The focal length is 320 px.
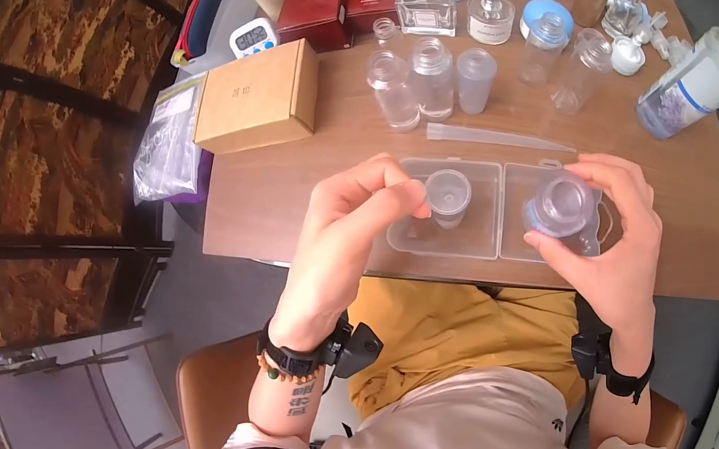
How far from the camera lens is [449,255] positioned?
30.6cm

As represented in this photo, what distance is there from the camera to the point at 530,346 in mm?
415

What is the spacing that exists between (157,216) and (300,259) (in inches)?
48.77

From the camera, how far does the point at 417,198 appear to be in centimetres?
19.9

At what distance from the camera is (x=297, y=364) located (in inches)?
9.69

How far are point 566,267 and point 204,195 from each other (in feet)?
1.392

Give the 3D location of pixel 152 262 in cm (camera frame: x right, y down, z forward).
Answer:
(-90.4, 13.3, 115.6)

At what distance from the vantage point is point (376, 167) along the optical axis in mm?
215

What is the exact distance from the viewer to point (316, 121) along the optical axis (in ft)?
1.199

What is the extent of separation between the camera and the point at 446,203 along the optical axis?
0.220 m

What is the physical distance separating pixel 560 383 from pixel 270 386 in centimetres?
44.3

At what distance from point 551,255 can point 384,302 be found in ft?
0.949

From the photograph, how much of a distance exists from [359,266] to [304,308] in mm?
51

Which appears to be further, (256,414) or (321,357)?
(256,414)

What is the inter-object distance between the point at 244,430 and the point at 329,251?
0.955ft

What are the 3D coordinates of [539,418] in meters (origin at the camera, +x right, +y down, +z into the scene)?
(0.263, 0.281, 0.345)

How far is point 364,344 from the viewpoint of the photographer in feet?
0.837

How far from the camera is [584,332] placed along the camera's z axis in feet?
0.811

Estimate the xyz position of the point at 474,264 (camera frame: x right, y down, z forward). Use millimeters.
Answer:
(114, 38, 298)

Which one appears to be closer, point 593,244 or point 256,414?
point 593,244
